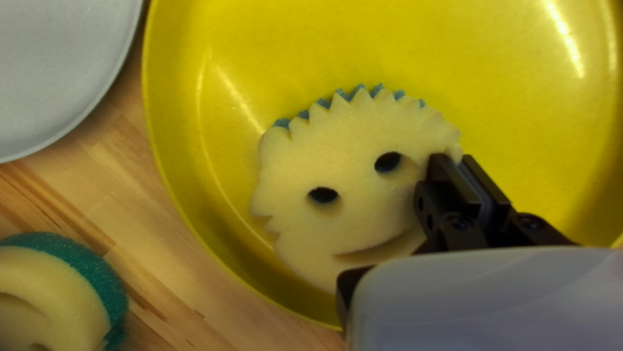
Q1. i need the depth for the smiling sponge near (350, 162)
No need to be exact.
A1. 16 centimetres

Q2. How far is the yellow plate near (195, 149) to the smiling sponge near (350, 162)? No need to be exact.
A2. 9 centimetres

Q3. From where the camera sits, does the spot at (409, 240) lie nearer than the spot at (64, 231)?
A3. Yes

Q4. Is it the case that the spot at (453, 104) lies farther from the camera than the spot at (75, 257)?
A4. No

Q5. What's the range from the camera to the yellow plate near (195, 149)? No need to be exact.
A5. 19 centimetres

Q6. Given the spot at (249, 132) and the spot at (278, 168), return the one closer to the camera.
A6. The spot at (278, 168)

Q7. does the spot at (460, 83) sit further than 30 centimetres away from the lens
A7. No

Q8. Can you estimate how far the spot at (278, 168) is from the spot at (460, 83)? No need to be exact.
A8. 10 centimetres

